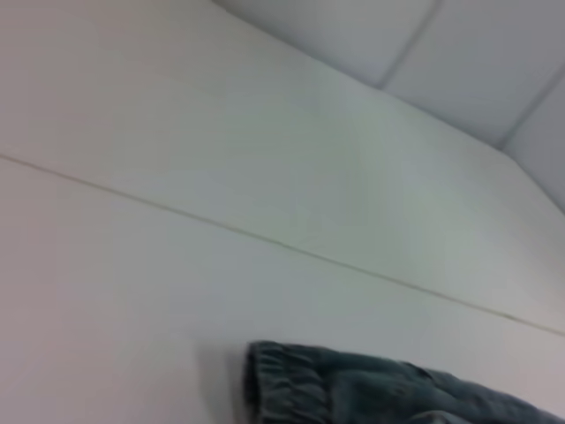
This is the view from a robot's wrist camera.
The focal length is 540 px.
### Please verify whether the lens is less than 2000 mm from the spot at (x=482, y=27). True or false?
true

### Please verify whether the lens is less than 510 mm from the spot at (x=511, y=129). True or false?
false

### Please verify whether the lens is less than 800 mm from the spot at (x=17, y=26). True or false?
true

